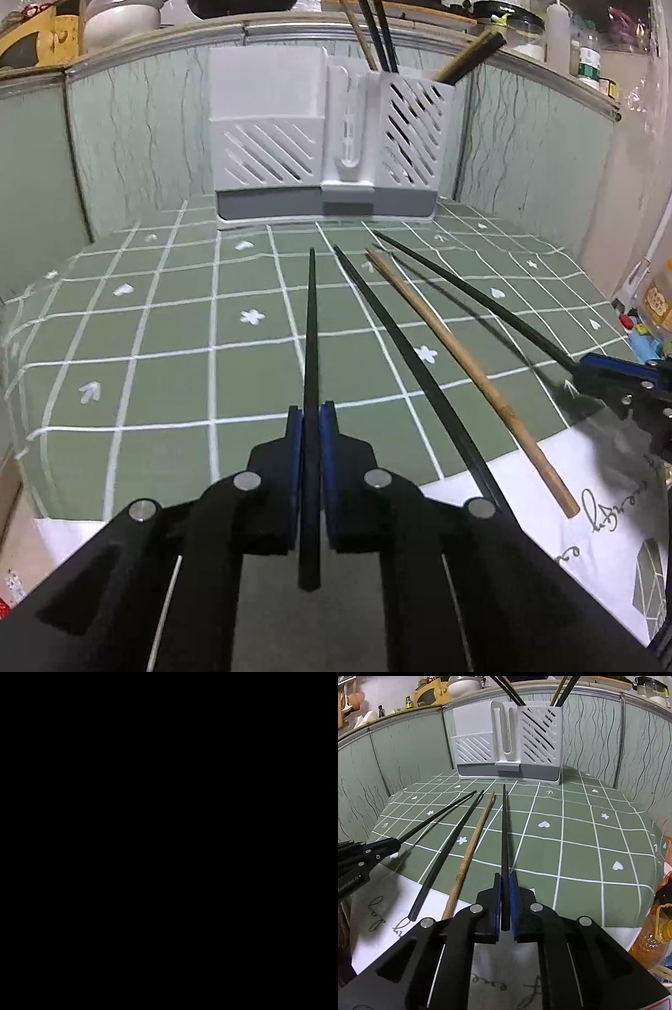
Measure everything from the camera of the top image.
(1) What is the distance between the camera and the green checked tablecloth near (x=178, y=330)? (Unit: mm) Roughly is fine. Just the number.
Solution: 189
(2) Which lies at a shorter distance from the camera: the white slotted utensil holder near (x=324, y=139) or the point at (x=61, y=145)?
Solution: white slotted utensil holder near (x=324, y=139)
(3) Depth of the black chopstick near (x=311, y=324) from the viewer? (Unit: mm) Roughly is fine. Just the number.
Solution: 196
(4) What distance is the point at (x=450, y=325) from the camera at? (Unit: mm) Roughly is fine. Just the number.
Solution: 214
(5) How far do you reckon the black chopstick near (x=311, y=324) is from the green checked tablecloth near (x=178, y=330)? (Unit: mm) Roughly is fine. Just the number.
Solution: 82
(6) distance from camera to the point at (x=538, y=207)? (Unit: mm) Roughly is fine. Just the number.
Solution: 655
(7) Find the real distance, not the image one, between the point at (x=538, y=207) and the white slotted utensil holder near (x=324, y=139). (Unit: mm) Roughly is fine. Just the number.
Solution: 644
